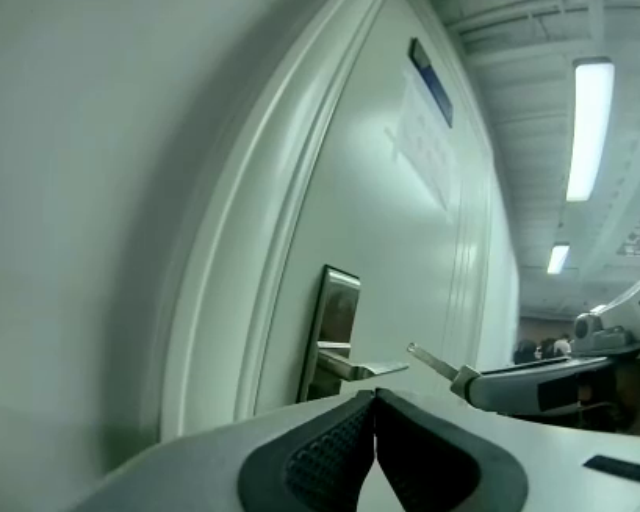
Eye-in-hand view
Operator: What depth does the camera see the point at column 299, row 191 at? Reply in plain English.
Robot: In this image, the depth of the point at column 299, row 191 is roughly 285 millimeters.
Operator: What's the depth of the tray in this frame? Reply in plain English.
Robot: I can't spot any tray.
Operator: Need the camera-distance difference: the point at column 248, row 179 minus the point at column 528, row 414. Reply in plain English.
Robot: Depth-wise, the point at column 248, row 179 exceeds the point at column 528, row 414 by 116 millimeters.
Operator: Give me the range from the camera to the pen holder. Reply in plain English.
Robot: I don't see a pen holder.
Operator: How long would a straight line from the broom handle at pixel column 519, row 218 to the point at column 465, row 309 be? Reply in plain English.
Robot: I can't see the broom handle here.
Operator: Give a pixel on the lock plate, and its distance along the optical axis in millimeters.
Robot: column 332, row 326, 310 millimeters
